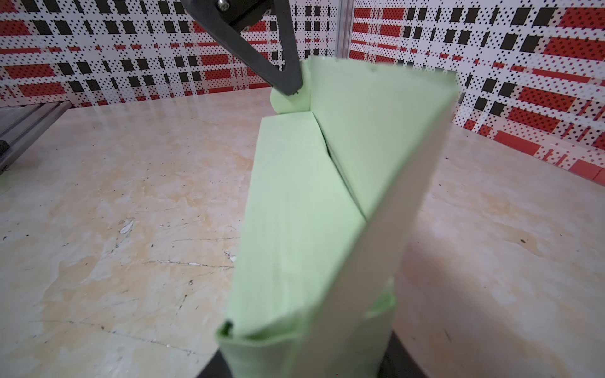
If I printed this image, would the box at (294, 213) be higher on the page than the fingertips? yes
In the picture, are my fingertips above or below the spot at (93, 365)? above
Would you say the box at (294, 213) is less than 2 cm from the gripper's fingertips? no
